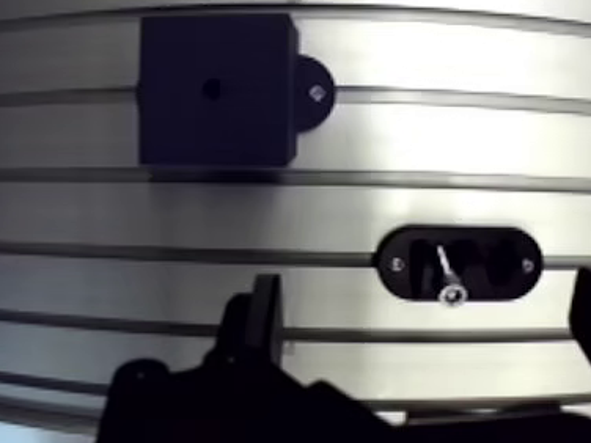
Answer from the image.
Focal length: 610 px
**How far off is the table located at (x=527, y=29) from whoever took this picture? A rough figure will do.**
The table sits about 34 centimeters away.

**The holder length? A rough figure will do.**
I'd put the holder at 11 centimeters.

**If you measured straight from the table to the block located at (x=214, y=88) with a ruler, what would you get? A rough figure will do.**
Just about 20 centimeters.

